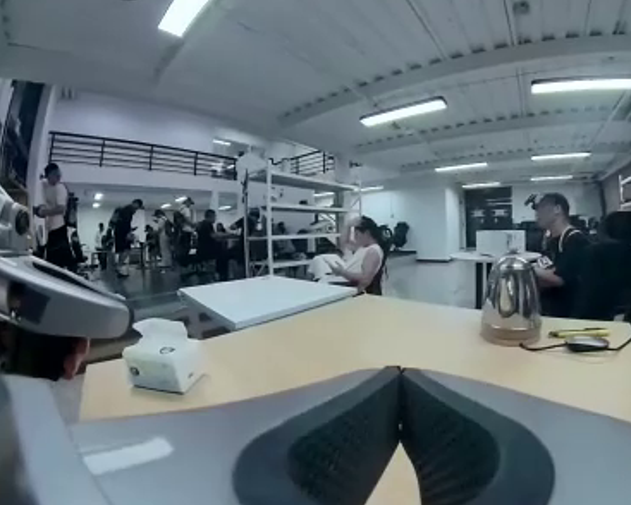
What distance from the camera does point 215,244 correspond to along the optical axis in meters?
4.47

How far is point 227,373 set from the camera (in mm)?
545

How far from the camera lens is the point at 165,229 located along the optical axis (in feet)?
15.87

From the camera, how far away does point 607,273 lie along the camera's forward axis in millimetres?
628

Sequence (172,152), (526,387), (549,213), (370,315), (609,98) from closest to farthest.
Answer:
(526,387), (370,315), (549,213), (609,98), (172,152)

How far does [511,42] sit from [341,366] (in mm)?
2917

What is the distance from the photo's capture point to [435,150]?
426.7 centimetres

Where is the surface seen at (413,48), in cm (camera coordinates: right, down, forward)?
(80.9, -200.2, 198.8)

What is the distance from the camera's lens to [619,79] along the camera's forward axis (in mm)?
962

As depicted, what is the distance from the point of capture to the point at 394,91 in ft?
8.28

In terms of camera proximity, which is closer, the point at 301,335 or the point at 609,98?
the point at 301,335

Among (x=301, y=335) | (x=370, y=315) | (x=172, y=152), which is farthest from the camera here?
(x=172, y=152)

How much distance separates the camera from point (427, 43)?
1.87m

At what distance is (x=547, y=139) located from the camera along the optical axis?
3.10 meters

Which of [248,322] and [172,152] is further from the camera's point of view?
[172,152]

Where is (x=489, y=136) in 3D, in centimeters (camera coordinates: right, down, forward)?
(289.0, -207.2, 354.3)

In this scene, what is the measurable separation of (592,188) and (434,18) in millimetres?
4248

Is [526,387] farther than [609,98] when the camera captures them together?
No

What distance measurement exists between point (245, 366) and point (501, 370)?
0.53 meters

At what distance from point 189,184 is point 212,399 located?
7969 mm

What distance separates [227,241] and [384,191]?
327.6 cm

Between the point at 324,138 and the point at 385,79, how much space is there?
206.0 centimetres

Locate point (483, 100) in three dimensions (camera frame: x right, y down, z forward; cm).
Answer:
(211.1, -208.7, 262.4)
